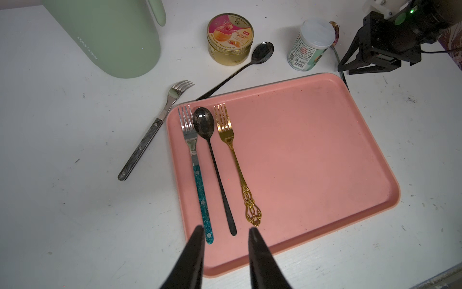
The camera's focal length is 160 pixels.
Query: Which half of the photo could you skip when looking for the part of the pink tray at (312,155), left or right?
Result: Left
Query: Suppose the picture is shown in a mirror. Does the dark-handled fork at (150,134) then appear on the left?
Result: No
Query: To push the pink tray at (312,155) off the nearer of the photo's left and right edges, which side of it do I poke, right or left?
Result: Left
